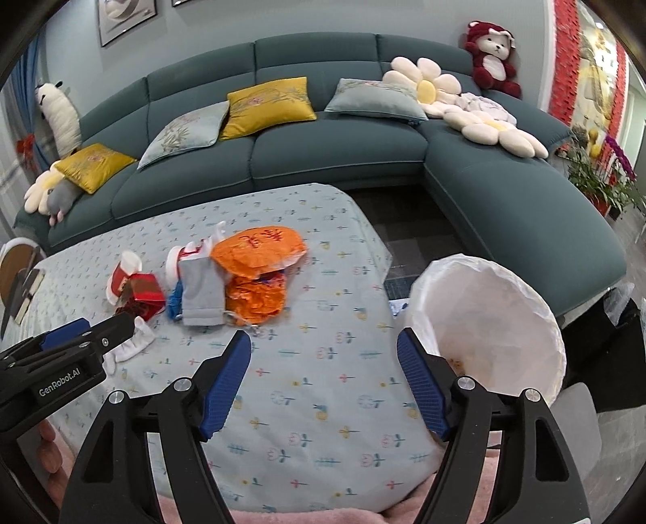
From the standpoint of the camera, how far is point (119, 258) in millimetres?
430

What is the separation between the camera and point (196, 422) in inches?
2.41

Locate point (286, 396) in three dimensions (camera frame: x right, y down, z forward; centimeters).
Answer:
(-4.2, 13.9, 25.2)

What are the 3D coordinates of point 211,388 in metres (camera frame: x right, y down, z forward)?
(-0.040, 0.041, 0.075)

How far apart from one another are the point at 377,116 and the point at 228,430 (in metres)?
1.12

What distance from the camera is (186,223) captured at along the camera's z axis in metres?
0.48

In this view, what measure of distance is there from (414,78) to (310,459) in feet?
5.24

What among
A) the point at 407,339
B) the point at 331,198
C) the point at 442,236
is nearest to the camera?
the point at 407,339

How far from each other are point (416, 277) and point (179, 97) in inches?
62.25

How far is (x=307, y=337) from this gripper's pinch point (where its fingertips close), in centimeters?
17.7

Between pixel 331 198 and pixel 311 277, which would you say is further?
pixel 331 198

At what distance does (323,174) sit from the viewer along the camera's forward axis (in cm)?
88.4

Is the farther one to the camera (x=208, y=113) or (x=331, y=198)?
(x=208, y=113)

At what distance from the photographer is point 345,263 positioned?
1.225 ft

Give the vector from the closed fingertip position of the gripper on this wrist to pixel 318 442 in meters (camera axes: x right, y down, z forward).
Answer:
(-0.008, 0.141, 0.087)

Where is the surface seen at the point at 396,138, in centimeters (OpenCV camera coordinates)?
(27.8, -51.7, 84.8)

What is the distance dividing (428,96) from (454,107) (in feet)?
0.51

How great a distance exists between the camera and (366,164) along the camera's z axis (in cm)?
87.7

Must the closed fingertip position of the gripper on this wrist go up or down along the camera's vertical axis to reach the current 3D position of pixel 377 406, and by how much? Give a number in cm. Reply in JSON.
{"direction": "down", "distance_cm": 10.9}

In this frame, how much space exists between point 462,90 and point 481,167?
93.7 centimetres

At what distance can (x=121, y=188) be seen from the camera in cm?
83.2

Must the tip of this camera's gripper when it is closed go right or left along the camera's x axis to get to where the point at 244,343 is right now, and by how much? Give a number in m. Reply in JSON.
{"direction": "left", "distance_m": 0.038}

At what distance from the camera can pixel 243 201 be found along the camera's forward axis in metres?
0.51

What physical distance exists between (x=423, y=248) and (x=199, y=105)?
4.559ft

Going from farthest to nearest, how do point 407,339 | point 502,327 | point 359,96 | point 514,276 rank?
point 359,96 > point 502,327 > point 514,276 > point 407,339

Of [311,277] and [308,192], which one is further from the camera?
[308,192]

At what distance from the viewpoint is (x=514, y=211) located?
511mm
